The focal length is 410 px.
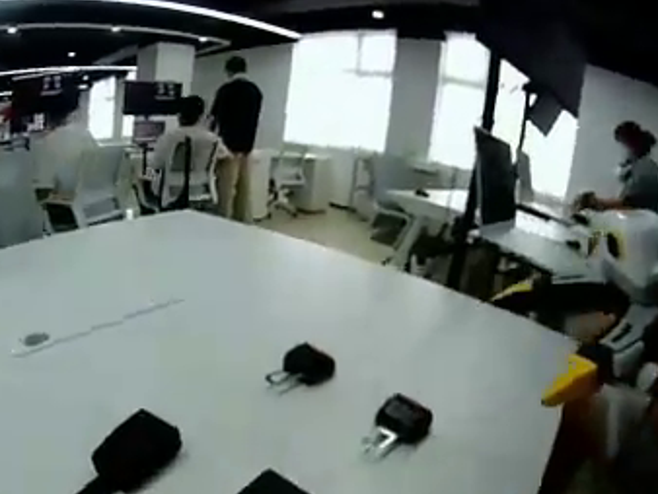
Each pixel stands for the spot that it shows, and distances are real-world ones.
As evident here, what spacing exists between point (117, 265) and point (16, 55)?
21.985 feet

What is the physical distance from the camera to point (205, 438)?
12.90 inches

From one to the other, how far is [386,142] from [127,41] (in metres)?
4.339

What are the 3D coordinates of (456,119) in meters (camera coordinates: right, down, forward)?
(1.564, -1.601, 4.744)

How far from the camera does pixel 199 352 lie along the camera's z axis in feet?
1.517

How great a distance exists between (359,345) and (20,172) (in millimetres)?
1036

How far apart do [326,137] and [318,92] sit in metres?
0.695

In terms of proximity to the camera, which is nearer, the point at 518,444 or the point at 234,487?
the point at 234,487

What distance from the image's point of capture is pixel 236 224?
1.057m

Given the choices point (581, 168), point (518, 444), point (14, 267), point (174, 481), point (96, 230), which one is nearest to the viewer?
point (174, 481)

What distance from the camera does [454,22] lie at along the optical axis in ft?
14.783

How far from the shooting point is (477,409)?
44.3 centimetres

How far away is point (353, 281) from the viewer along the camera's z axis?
78.2cm

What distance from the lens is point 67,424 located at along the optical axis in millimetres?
299

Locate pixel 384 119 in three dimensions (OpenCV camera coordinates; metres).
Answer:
(0.754, -1.709, 5.291)

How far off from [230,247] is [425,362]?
19.66 inches

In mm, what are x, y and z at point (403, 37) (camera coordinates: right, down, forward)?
(1034, -2796, 4911)

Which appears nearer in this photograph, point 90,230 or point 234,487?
point 234,487

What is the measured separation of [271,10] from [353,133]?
202.1cm

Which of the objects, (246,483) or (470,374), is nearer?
(246,483)

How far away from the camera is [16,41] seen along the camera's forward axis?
4.194 metres

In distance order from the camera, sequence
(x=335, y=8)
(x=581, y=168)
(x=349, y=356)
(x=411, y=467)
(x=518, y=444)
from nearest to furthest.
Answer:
(x=411, y=467) → (x=518, y=444) → (x=349, y=356) → (x=581, y=168) → (x=335, y=8)

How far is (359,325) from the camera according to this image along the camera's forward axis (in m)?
0.602
